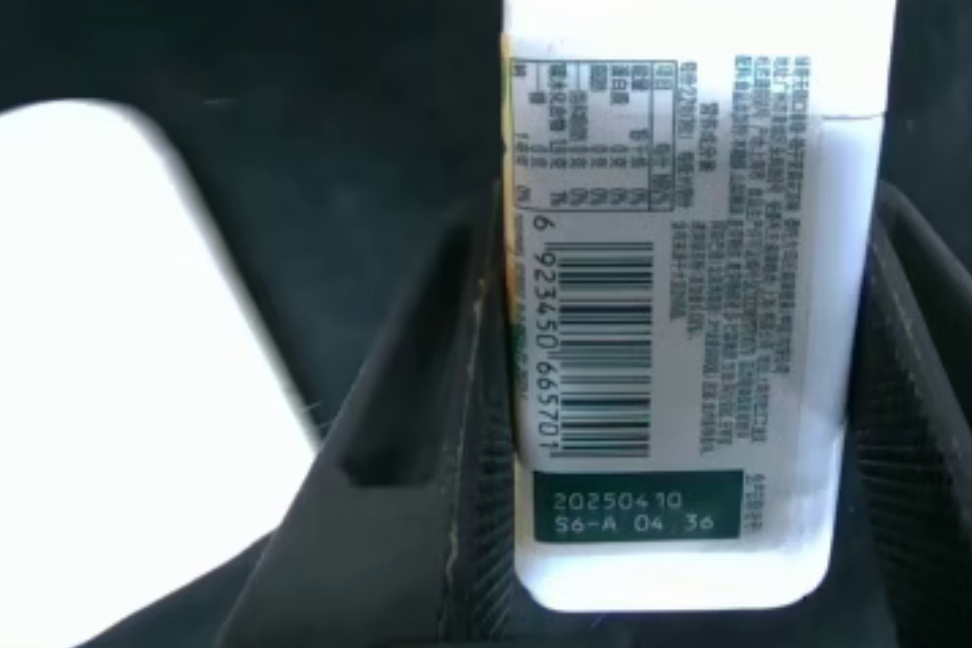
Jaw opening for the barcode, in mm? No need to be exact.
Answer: 11mm
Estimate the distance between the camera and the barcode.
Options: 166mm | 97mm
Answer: 97mm
